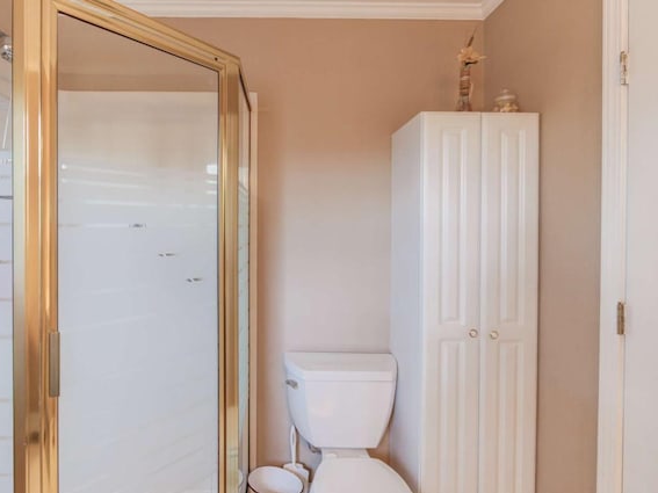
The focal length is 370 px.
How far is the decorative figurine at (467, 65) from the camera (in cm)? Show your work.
Opposite edges: (473, 31), (470, 110)
True size ≈ 32.8 cm
Apparent size = √((473 - 470)² + (110 - 31)²) = 79 px
Depth = focal length · true size / apparent size = 370 · 32.8 / 79 = 153.6 cm
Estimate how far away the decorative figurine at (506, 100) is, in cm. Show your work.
Opposite edges: (493, 107), (518, 107)
True size ≈ 9.8 cm
Apparent size = 518 - 493 = 25 px
Depth = focal length · true size / apparent size = 370 · 9.8 / 25 = 145.0 cm
